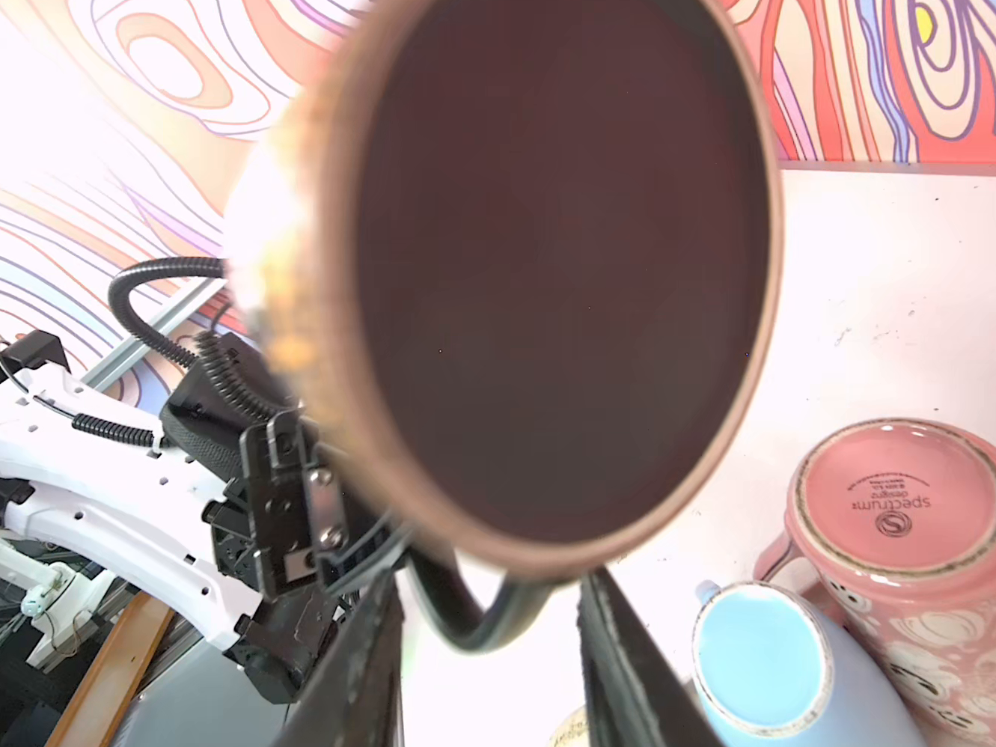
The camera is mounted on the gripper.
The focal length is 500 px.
> Are my fingertips within 500 millimetres of the pink mug located at (x=911, y=516)?
yes
> Which way must you shift to be aligned with the blue mug located at (x=792, y=688): left or right?
right
> Does the hand have to go higher or lower in its camera image to point at the blue mug located at (x=792, y=688)?
down
